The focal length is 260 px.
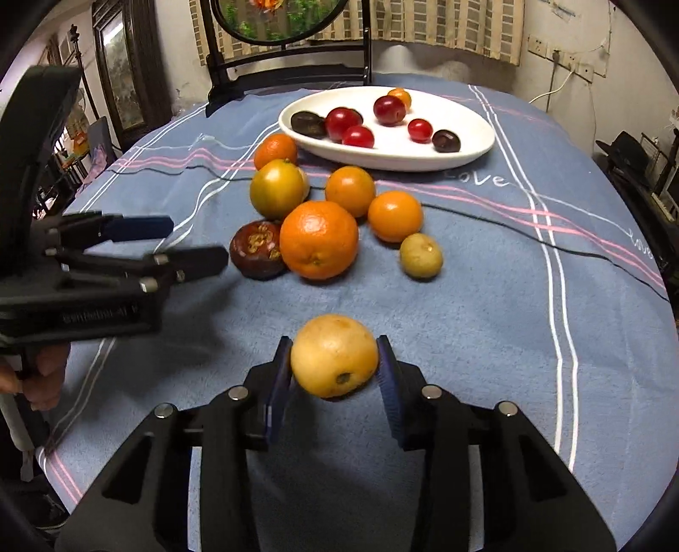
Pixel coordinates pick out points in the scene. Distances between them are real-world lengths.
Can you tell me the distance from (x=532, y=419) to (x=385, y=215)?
14.9cm

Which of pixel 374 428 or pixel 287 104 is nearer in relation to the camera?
pixel 374 428

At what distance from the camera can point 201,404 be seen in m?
0.115

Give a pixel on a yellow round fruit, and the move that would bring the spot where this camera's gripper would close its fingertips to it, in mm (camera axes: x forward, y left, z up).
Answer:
[335,356], offset (-30, 2, 6)

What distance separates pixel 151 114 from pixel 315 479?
5.804ft

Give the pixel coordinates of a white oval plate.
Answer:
(467,148)

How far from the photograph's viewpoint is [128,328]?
0.070 metres

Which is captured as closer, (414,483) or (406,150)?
(414,483)

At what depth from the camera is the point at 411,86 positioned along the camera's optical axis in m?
0.410

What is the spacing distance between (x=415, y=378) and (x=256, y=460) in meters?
0.084

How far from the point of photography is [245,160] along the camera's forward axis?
265 mm

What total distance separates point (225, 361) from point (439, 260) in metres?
0.134

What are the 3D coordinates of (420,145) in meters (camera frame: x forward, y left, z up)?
(0.252, -0.093, 0.146)

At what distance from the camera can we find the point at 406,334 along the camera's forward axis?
0.134 m

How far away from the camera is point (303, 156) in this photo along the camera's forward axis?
0.256 metres

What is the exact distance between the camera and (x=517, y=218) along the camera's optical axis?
0.172m

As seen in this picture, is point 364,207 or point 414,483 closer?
point 414,483

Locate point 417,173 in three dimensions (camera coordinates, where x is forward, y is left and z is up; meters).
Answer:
(0.218, -0.075, 0.095)

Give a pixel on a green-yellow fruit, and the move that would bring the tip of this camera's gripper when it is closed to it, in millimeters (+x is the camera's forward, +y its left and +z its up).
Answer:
(277, 193), offset (27, 38, 89)

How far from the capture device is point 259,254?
0.514 ft
